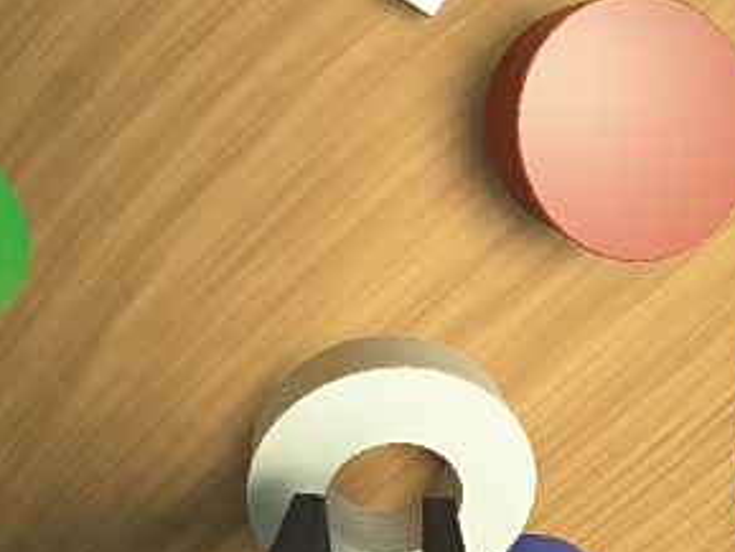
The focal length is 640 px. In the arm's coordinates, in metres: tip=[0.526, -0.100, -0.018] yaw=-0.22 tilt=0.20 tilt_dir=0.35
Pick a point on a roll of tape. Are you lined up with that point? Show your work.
Roll of tape: at (380, 408)
Spot straight below the gripper: (361, 436)
Offset right in the picture ≈ 0.003 m
Offset up in the picture ≈ 0.017 m
Picture right, in the arm's axes = (cos(yaw), sin(yaw)) = (cos(-0.22), sin(-0.22)) = (0.976, -0.218)
Picture up, in the arm's axes = (-sin(yaw), cos(yaw)) = (0.218, 0.976)
Move = offset right × picture right + offset up × picture up = 0.003 × (0.976, -0.218) + 0.017 × (0.218, 0.976) = (0.007, 0.016) m
Target = tip + move = (0.526, -0.100) + (0.007, 0.016) = (0.533, -0.084) m
Length of the move = √(0.007² + 0.016²) = 0.017 m
Lined up (within 0.02 m)? 0.017 < 0.02, so yes
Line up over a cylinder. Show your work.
Cylinder: at (624, 125)
Spot straight below the gripper: (361, 436)
Offset right in the picture ≈ 0.050 m
Offset up in the picture ≈ 0.077 m
Picture right, in the arm's axes = (cos(yaw), sin(yaw)) = (cos(-0.22), sin(-0.22)) = (0.976, -0.218)
Picture up, in the arm's axes = (-sin(yaw), cos(yaw)) = (0.218, 0.976)
Move = offset right × picture right + offset up × picture up = 0.050 × (0.976, -0.218) + 0.077 × (0.218, 0.976) = (0.066, 0.064) m
Target = tip + move = (0.526, -0.100) + (0.066, 0.064) = (0.592, -0.036) m
Length of the move = √(0.066² + 0.064²) = 0.092 m
Already lined up (within 0.02 m)? 0.092 ≥ 0.02, so no
